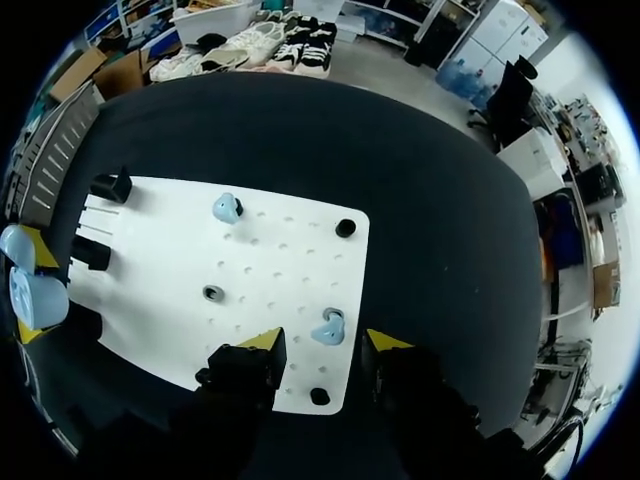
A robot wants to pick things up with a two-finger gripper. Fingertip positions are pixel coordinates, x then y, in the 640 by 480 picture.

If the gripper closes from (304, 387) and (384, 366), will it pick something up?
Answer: No

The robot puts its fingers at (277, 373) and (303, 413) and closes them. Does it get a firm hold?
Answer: No

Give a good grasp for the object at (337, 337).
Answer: [[310, 304], [338, 350]]

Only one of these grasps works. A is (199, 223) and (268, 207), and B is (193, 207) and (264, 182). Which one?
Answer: A

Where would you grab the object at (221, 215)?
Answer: [[196, 231], [271, 209]]

